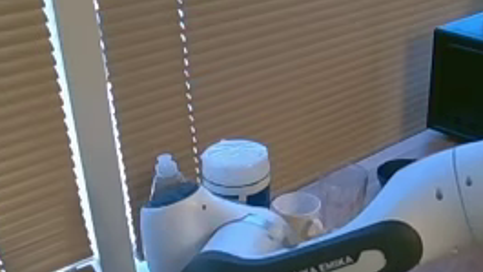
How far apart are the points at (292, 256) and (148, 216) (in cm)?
19.9
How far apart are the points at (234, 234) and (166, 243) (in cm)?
8.3
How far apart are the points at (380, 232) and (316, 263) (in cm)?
7.1
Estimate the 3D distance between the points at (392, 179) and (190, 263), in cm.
25.4
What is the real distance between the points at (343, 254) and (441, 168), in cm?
13.3
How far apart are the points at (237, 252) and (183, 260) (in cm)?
9.8
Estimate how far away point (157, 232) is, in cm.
82.9
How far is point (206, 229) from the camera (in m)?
0.839
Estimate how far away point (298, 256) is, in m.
0.731
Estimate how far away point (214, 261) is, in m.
0.752
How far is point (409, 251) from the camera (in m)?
0.721
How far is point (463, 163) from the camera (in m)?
0.729
